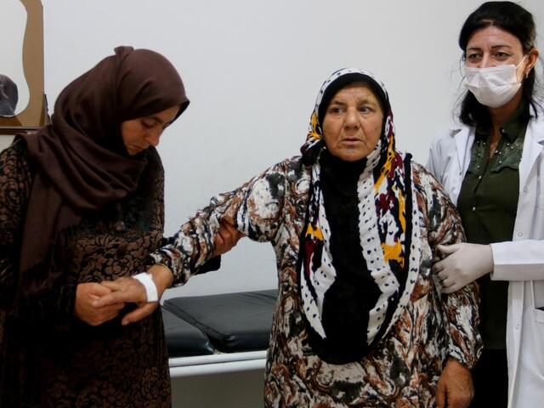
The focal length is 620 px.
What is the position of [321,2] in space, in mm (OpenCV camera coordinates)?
(239, -966, 3000)

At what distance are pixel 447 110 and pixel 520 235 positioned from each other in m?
1.67

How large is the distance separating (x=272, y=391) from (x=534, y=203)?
2.97 feet

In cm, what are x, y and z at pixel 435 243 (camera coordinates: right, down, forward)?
(43, 10, 166)

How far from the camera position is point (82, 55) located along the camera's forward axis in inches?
101

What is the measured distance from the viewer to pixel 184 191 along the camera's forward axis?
9.16 ft

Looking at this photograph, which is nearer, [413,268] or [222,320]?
[413,268]

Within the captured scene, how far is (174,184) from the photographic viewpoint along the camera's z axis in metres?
2.77

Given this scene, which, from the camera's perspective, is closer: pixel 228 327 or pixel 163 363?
pixel 163 363

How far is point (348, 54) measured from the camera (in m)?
3.09

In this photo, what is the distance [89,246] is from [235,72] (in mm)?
1606

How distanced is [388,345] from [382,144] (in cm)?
50

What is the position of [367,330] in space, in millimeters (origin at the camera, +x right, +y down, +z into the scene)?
(229, 302, 1496)

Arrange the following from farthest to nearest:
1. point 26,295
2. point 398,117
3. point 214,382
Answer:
1. point 398,117
2. point 214,382
3. point 26,295

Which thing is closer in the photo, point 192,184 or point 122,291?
point 122,291

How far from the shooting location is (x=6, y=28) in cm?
229

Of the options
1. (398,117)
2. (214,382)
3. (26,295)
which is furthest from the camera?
(398,117)

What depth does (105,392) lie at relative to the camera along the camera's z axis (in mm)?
1446

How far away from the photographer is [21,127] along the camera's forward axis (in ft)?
7.38

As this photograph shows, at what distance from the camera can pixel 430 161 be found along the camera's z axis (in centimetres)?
213

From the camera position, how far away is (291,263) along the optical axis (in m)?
1.59

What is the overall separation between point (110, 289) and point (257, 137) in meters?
1.63

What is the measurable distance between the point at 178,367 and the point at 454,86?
2.14m
